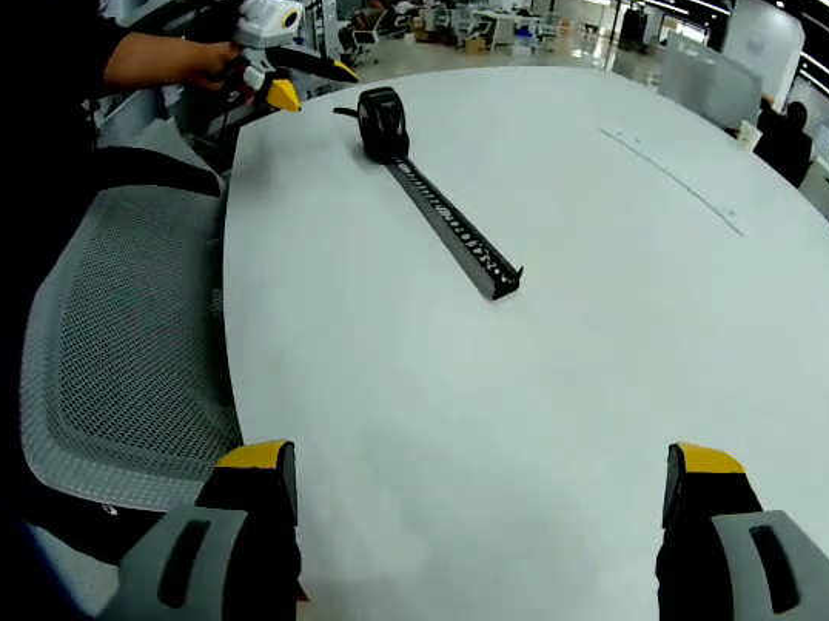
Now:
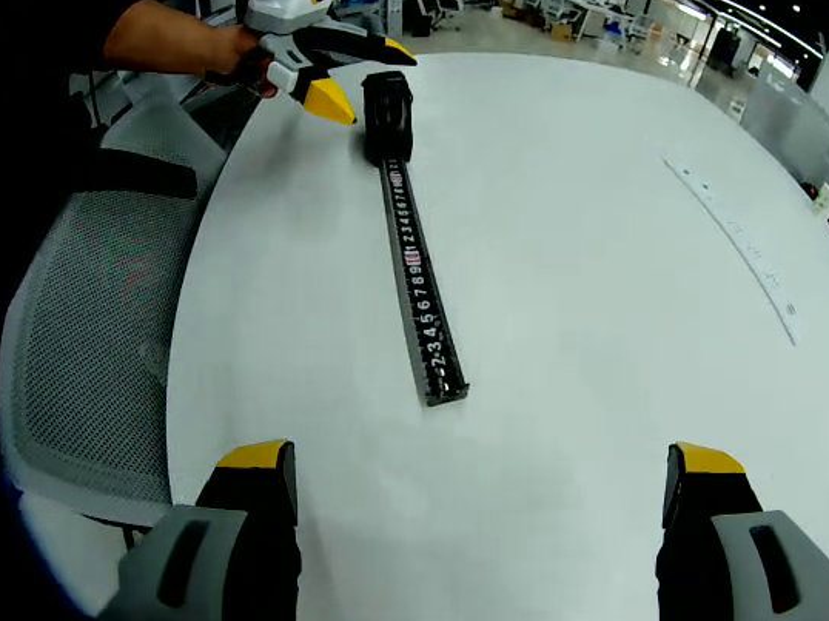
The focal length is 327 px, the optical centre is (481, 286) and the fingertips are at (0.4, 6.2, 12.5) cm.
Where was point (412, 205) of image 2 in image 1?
[433, 189]
